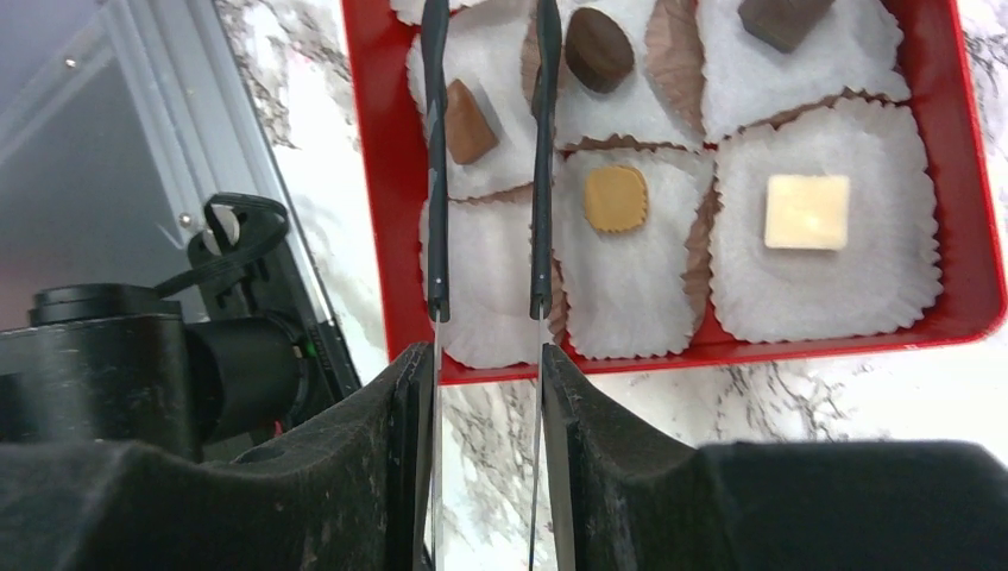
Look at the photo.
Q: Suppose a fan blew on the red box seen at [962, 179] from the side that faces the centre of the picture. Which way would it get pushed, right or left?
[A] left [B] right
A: [B]
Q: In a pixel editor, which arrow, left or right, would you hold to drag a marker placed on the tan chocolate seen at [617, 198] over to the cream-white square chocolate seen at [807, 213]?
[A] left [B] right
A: [B]
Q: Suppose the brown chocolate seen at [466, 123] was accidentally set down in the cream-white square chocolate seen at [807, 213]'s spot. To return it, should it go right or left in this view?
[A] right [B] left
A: [B]
